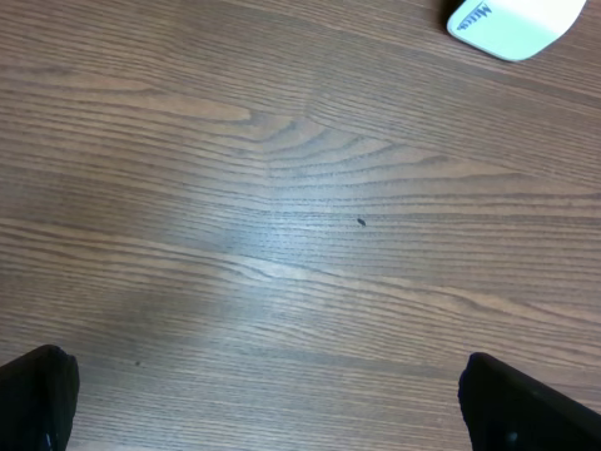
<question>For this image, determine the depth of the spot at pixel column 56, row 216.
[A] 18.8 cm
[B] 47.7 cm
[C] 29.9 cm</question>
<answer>C</answer>
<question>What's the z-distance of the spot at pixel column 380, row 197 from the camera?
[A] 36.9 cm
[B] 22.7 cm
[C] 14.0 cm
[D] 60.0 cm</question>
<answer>A</answer>
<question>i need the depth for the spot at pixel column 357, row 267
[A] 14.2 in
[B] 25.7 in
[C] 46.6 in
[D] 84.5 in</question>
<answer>A</answer>
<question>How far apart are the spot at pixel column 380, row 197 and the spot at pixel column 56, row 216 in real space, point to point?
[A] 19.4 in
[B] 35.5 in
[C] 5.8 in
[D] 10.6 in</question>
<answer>D</answer>
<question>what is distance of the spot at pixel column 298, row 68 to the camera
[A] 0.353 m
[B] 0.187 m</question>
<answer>A</answer>
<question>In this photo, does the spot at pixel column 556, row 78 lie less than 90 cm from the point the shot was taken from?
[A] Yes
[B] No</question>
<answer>A</answer>
